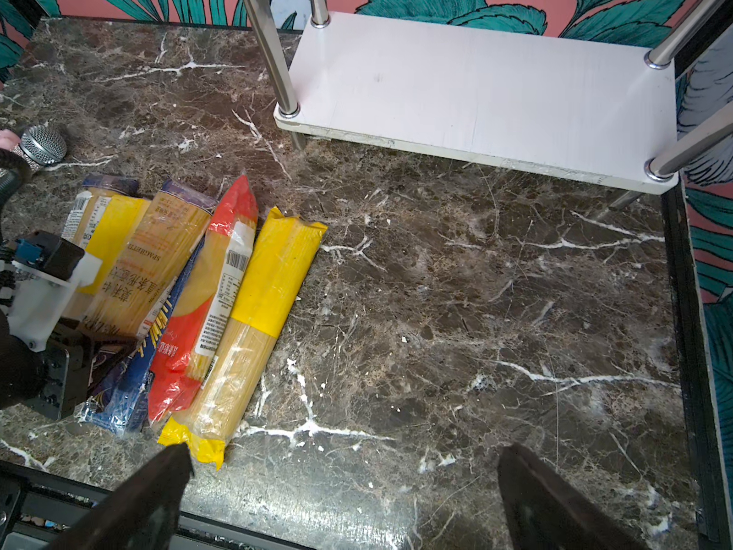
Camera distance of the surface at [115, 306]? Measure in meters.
0.344 meters.

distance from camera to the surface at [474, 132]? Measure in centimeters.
40.9 centimeters.

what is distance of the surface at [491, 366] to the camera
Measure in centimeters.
38.4 centimeters.

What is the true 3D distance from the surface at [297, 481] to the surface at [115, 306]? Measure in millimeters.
289 millimeters.

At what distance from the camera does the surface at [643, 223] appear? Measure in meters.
0.440 meters.

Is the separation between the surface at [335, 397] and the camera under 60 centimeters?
Yes.

